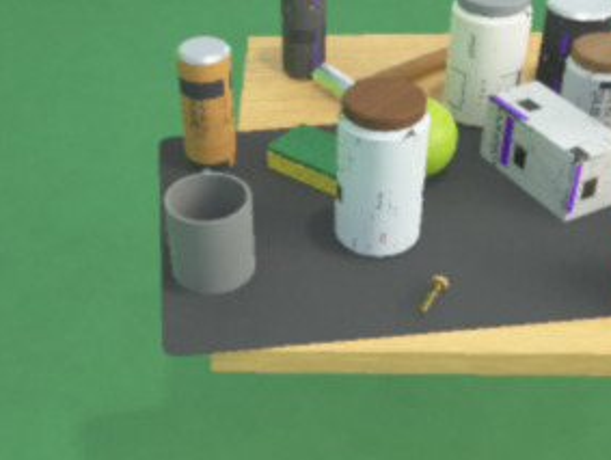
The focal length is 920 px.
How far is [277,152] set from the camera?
960 millimetres

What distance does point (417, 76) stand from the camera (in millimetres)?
1117

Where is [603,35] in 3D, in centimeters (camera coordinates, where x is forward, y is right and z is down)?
(99.4, 31.0, -20.3)

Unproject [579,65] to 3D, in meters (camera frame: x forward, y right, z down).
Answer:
(0.970, 0.279, -0.167)

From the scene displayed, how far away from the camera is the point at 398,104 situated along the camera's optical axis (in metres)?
0.788

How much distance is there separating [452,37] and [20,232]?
117.1 centimetres

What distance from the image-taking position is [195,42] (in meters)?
0.920

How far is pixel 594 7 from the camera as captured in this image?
1.025 meters

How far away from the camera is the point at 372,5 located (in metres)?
2.722

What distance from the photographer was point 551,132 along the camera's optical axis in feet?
2.944

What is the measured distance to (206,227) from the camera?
0.778 meters

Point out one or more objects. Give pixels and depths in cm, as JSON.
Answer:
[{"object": "sponge", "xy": [307, 156], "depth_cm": 95.1}, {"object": "mug", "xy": [210, 245], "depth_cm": 79.0}, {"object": "box", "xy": [553, 150], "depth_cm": 88.8}, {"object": "jar", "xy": [484, 44], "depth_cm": 97.5}]
